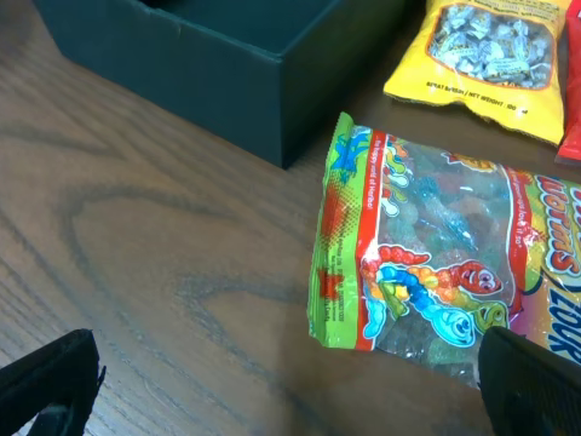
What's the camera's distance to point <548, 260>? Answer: Maybe 18.4 centimeters.
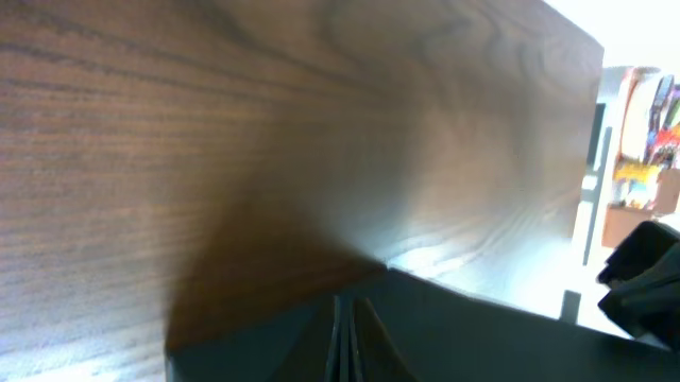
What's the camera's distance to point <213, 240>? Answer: Maybe 20.8 centimeters.
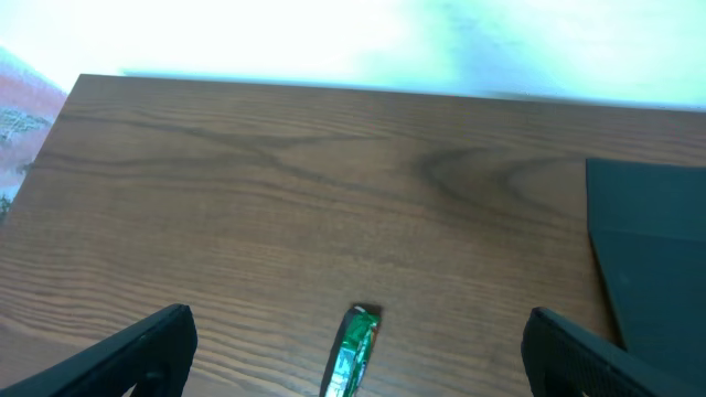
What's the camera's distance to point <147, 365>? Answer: Maybe 7.6 centimeters.
